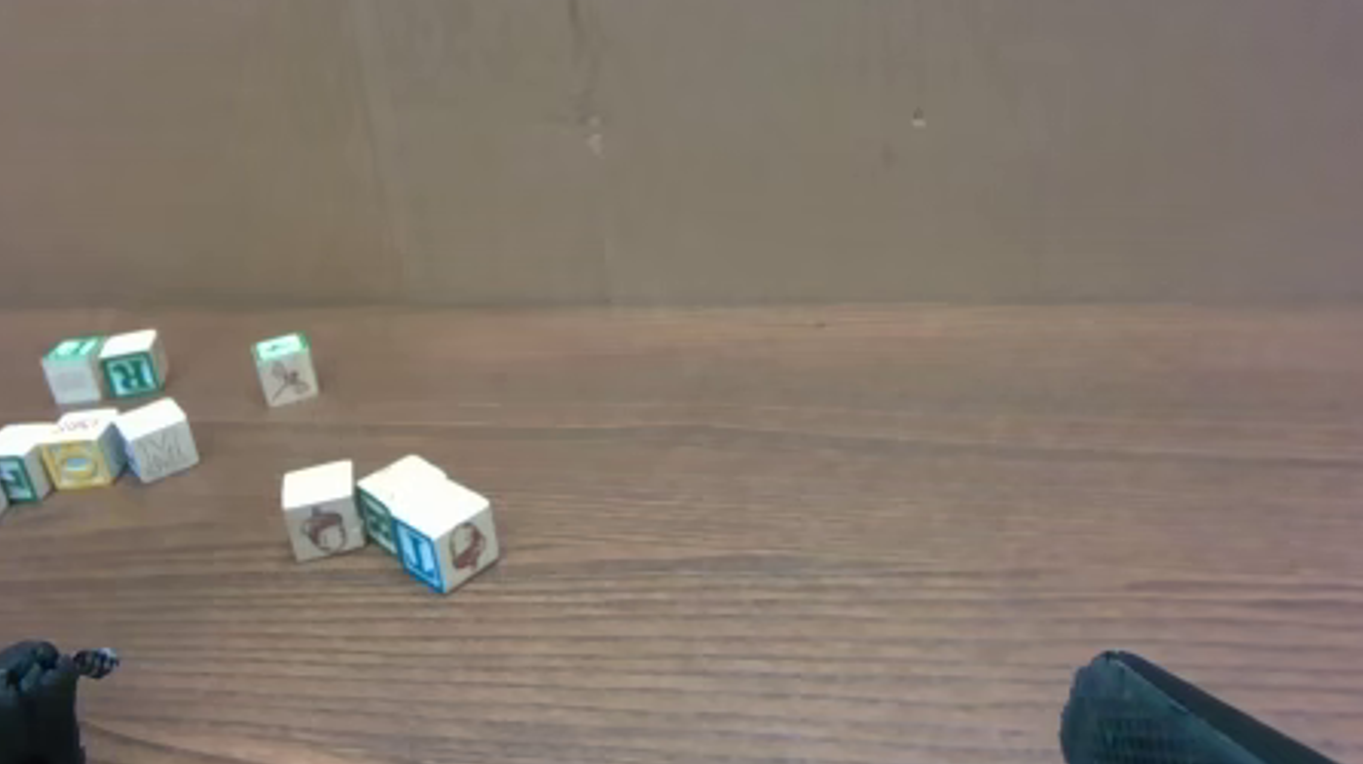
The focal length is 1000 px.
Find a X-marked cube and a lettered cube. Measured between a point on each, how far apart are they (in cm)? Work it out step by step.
X-marked cube: pixel (87, 438), depth ≈ 50.3 cm
Lettered cube: pixel (282, 356), depth ≈ 56.8 cm
Offset across the image ≈ 9.0 cm
Depth offset = 56.8 − 50.3 = 6.5 cm
Distance = √(offset across the image² + depth offset²) = √(9.0² + 6.5²) = 11.1 cm
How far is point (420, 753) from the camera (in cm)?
33.2
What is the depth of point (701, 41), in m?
0.574
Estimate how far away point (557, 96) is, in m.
0.609
